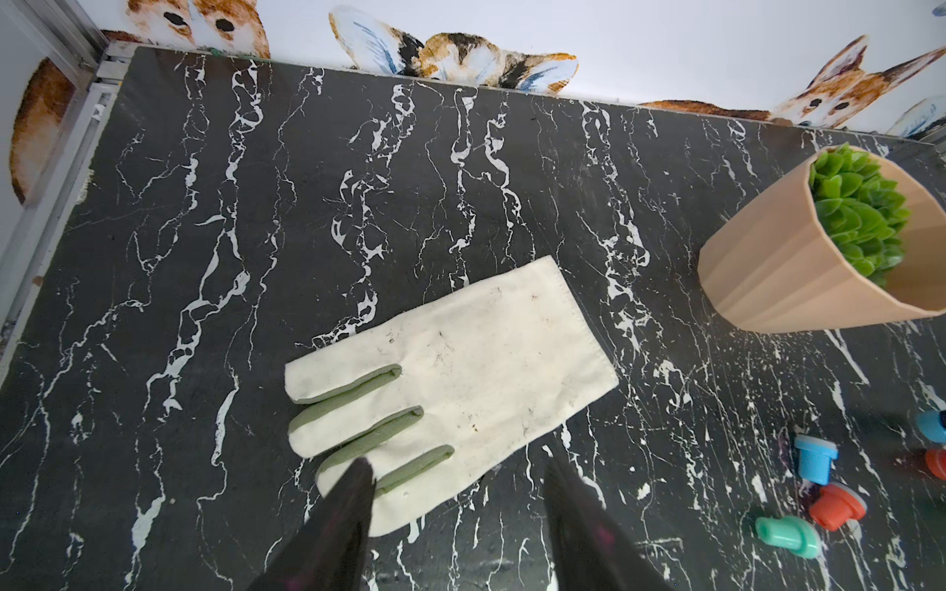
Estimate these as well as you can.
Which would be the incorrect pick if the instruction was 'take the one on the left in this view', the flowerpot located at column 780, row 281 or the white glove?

the flowerpot

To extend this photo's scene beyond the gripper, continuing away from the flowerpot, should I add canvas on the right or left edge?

left

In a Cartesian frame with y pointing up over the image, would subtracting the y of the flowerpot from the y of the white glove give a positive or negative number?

negative

